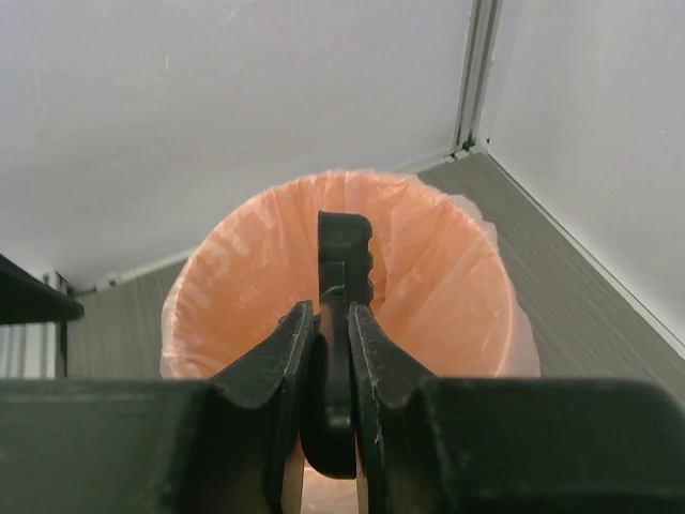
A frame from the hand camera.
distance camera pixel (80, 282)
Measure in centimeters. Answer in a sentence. It's about 69.4 cm away.
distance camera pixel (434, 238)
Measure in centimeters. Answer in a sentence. It's about 33.9 cm away.
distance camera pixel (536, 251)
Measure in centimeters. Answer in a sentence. It's about 58.2 cm away.
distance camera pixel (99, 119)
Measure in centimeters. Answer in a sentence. It's about 50.9 cm away.
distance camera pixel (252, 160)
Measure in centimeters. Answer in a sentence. It's about 63.6 cm away.
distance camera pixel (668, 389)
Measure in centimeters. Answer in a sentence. It's about 45.8 cm away.
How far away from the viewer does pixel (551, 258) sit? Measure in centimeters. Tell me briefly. Approximately 57.2 cm.
